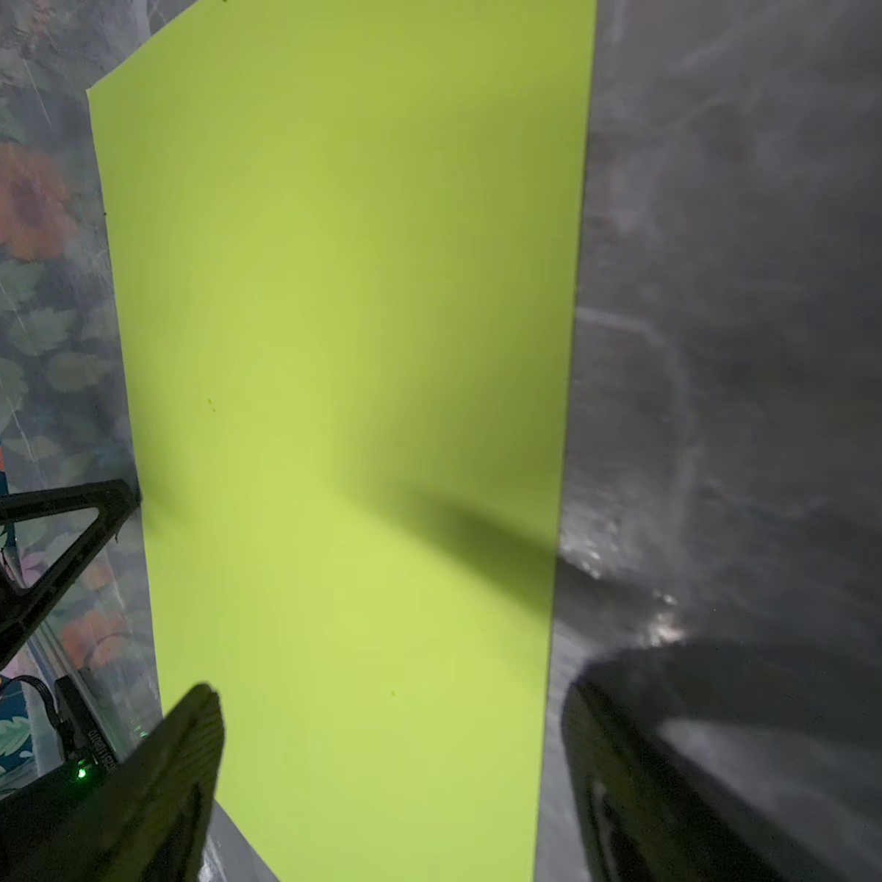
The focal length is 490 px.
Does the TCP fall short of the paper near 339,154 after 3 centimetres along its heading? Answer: yes
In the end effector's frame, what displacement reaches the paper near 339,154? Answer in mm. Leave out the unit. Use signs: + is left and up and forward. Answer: (10, 90, 60)
